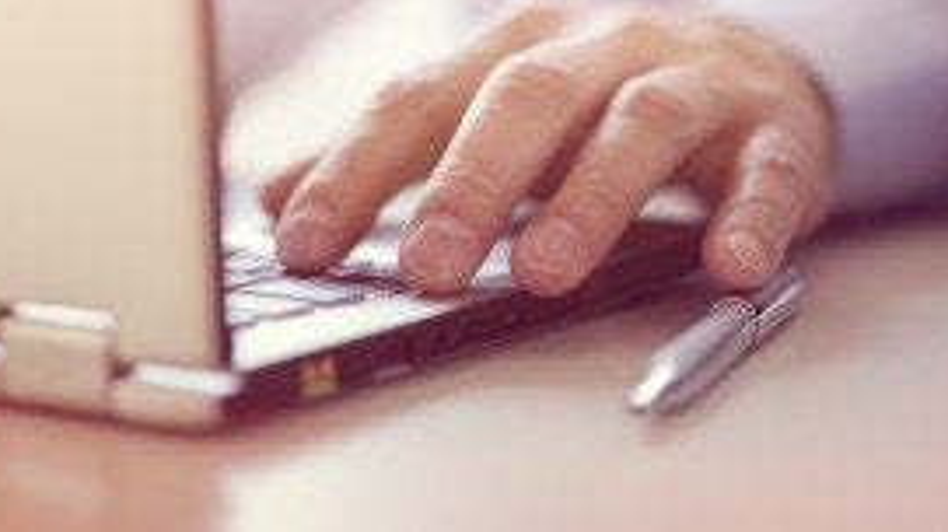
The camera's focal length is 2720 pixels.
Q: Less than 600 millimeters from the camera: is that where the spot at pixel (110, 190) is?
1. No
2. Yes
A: 1.
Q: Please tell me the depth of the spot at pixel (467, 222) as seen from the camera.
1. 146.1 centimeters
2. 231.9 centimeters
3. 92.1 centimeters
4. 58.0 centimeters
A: 3.
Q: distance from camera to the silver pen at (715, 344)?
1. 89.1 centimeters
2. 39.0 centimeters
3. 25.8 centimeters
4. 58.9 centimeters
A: 1.
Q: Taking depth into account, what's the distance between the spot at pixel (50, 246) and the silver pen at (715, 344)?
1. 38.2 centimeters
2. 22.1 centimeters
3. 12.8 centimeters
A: 2.
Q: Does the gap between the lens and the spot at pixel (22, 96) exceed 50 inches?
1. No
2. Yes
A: 1.
